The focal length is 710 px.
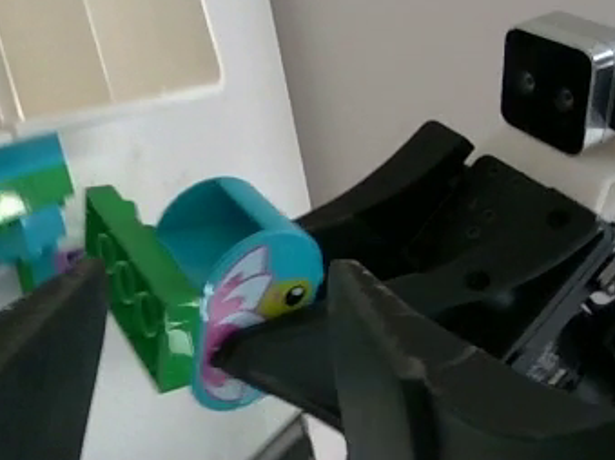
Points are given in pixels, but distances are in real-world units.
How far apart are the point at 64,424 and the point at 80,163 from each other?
0.345 m

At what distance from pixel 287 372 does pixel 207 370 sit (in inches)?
0.95

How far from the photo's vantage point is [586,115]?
0.246 m

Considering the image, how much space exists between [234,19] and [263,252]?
566mm

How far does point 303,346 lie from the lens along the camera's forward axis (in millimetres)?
208

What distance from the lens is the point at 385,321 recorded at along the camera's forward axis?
0.108 m

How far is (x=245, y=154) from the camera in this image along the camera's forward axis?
2.233 feet

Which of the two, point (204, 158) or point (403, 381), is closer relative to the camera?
point (403, 381)

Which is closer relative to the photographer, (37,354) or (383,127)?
(37,354)

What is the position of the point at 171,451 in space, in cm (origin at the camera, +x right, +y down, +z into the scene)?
(-9.2, 15.0, 47.9)

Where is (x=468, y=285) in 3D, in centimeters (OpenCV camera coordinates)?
(5.0, 1.7, 22.6)

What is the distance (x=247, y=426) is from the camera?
0.590 metres

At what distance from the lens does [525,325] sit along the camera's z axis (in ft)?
0.752

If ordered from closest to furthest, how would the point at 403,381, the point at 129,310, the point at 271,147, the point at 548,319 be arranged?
the point at 403,381, the point at 129,310, the point at 548,319, the point at 271,147

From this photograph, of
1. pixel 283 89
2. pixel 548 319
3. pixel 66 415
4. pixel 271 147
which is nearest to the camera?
pixel 66 415

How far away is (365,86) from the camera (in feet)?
2.740

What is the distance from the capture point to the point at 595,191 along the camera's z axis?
245mm

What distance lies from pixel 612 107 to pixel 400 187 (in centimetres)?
7.7

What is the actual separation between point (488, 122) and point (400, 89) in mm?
106

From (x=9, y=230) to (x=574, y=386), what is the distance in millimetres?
263

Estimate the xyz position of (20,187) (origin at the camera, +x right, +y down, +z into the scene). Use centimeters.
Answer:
(-14.2, -2.1, 34.0)

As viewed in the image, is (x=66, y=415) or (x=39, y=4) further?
(x=39, y=4)

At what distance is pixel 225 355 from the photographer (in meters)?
0.198
